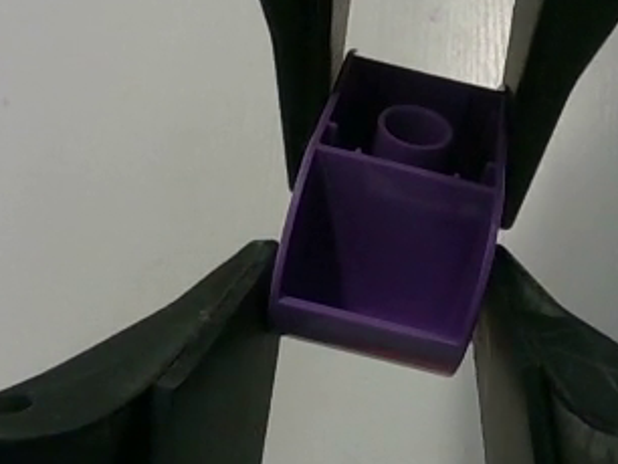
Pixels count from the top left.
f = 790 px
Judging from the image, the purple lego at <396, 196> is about 5.2 centimetres long.
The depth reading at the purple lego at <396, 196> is 12.6 centimetres.
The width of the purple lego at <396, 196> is 3.2 centimetres.
